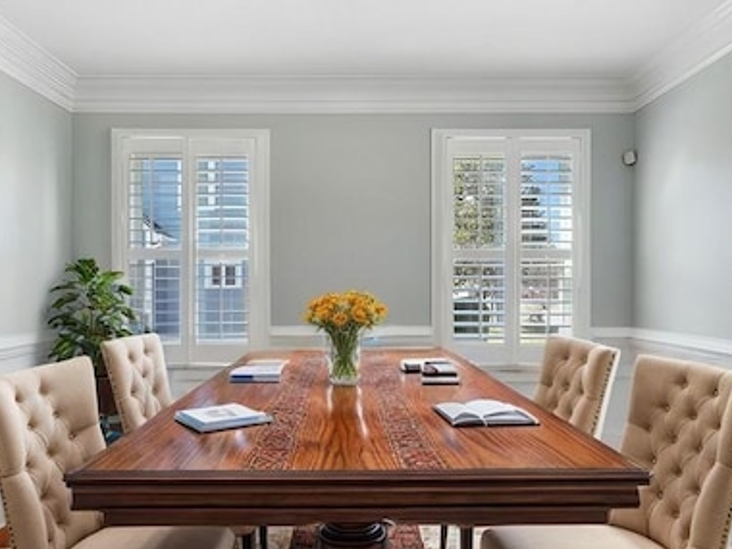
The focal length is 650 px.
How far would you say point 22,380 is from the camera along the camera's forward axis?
5.96 feet

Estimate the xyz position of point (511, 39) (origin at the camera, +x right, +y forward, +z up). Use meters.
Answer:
(0.82, 3.63, 1.33)

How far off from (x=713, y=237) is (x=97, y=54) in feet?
12.1

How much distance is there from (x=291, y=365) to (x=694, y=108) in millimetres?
2638

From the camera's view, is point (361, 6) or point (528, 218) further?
point (528, 218)

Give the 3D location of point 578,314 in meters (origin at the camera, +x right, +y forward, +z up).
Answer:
(1.45, 4.43, -0.27)

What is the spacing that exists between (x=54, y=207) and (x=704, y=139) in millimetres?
3893

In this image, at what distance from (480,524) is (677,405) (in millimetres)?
867

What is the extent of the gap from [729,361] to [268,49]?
3002mm

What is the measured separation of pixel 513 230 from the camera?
441cm

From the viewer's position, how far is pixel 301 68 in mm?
4140

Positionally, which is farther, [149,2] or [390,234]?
[390,234]

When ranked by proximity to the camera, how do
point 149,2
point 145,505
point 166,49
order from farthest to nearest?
point 166,49
point 149,2
point 145,505

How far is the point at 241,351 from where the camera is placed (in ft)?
14.4

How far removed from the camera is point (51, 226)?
406 cm

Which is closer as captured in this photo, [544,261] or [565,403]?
[565,403]

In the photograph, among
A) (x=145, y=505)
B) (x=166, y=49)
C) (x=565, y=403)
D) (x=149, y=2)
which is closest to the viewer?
(x=145, y=505)

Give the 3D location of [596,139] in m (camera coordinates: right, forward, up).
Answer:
(1.57, 4.41, 0.92)

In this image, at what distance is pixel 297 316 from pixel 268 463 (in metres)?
2.92

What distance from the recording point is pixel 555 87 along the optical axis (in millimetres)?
4358

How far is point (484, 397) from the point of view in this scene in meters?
2.28

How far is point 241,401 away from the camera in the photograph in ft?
7.24

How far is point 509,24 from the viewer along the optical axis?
3.41 meters
